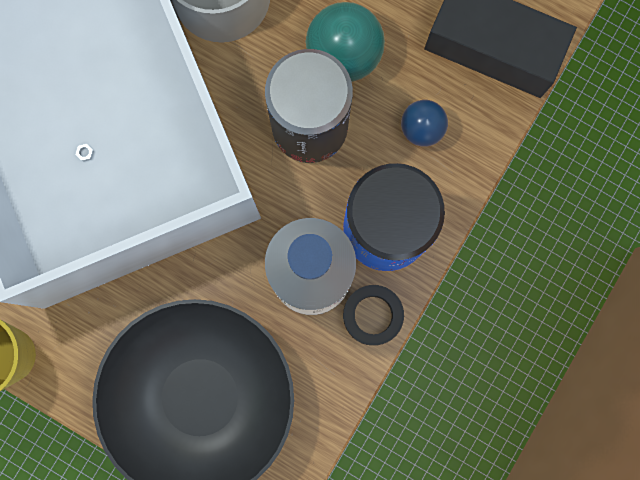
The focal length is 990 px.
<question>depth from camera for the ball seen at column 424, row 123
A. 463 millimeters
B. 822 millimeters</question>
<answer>B</answer>
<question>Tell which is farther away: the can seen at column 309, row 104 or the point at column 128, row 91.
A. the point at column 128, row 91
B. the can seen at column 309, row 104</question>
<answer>A</answer>
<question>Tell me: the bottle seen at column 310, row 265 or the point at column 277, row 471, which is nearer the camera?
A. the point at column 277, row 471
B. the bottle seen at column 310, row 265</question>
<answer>B</answer>
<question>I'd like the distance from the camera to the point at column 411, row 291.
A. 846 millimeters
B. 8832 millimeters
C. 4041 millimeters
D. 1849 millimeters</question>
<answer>A</answer>
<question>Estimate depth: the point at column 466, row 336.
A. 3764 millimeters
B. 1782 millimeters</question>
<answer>B</answer>
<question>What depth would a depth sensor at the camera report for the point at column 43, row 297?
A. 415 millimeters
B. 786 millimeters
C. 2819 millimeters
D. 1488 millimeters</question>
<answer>B</answer>
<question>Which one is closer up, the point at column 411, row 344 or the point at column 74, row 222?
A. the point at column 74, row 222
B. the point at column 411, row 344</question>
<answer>A</answer>
